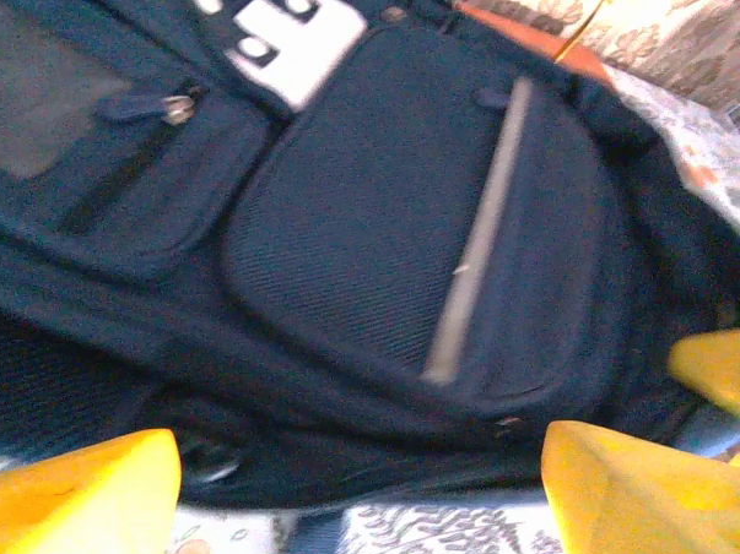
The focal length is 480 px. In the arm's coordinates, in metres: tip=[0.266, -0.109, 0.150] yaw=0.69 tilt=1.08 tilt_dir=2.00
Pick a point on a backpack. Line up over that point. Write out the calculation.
Backpack: pixel (421, 226)
Spot straight below the gripper: (250, 503)
Gap right in the image ≈ 0.061 m
Gap up in the image ≈ 0.118 m
Image right, in the arm's axes = (cos(yaw), sin(yaw)) = (cos(0.69), sin(0.69)) = (0.771, 0.637)
Image up, in the arm's axes = (-sin(yaw), cos(yaw)) = (-0.637, 0.771)
Move = gap right × image right + gap up × image up = 0.061 × (0.771, 0.637) + 0.118 × (-0.637, 0.771) = (-0.028, 0.130) m
Target = tip + move = (0.266, -0.109) + (-0.028, 0.130) = (0.238, 0.021) m
Length of the move = √((-0.028)² + 0.130²) = 0.133 m
Lined up before the move (within 0.02 m)? 0.133 ≥ 0.02, so no
